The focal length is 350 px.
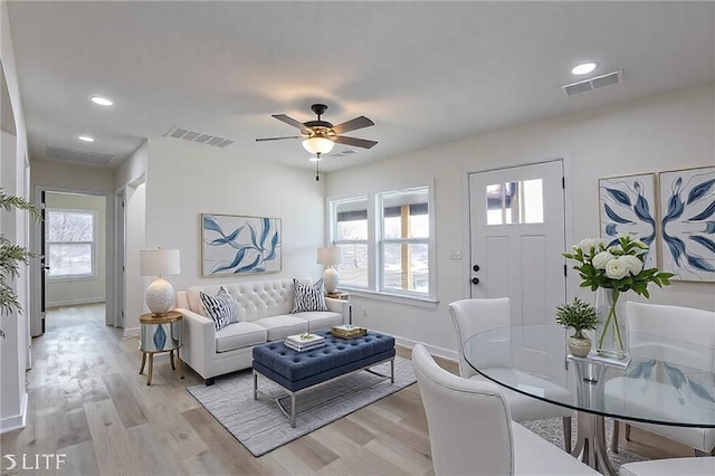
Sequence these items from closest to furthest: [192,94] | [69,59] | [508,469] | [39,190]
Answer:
[508,469] → [69,59] → [192,94] → [39,190]

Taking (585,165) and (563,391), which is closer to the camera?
(563,391)

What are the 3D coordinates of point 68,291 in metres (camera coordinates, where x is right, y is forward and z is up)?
(-6.30, 7.61, -1.16)

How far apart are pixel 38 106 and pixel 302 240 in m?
3.38

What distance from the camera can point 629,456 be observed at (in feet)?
7.36

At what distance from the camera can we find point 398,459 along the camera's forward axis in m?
2.25

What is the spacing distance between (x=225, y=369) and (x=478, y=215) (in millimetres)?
3195

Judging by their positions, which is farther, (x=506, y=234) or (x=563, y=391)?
(x=506, y=234)

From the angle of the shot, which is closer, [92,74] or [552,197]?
[92,74]

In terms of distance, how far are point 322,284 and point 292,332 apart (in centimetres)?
97

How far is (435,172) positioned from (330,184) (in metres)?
2.06

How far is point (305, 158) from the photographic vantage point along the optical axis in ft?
16.3

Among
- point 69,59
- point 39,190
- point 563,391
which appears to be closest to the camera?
point 563,391

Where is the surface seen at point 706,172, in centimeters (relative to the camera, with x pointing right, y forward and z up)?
(270, 270, 50)

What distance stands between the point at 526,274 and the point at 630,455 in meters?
1.74

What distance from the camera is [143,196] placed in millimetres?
5352

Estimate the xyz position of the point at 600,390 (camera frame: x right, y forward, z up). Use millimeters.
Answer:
(1114, 1601, -699)

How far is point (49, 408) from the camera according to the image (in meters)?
2.86

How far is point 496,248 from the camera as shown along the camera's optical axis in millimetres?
3879

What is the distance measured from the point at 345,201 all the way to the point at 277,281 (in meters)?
1.79

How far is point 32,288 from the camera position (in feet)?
16.5

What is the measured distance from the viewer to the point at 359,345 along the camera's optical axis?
3236 mm

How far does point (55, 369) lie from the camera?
3.76 meters
